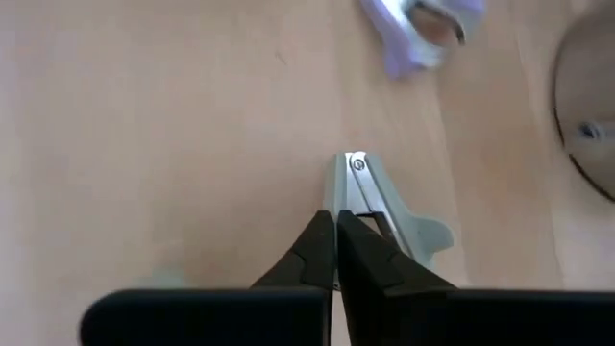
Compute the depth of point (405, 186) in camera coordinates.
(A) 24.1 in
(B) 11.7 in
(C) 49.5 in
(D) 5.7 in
(D)
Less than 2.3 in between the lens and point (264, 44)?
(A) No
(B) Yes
(A)
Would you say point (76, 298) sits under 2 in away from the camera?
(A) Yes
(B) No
(B)
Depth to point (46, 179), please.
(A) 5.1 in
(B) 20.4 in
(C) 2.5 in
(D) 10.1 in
(A)
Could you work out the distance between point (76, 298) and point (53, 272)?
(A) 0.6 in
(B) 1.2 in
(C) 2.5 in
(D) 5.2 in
(A)
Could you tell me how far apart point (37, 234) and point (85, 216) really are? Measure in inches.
0.8 in
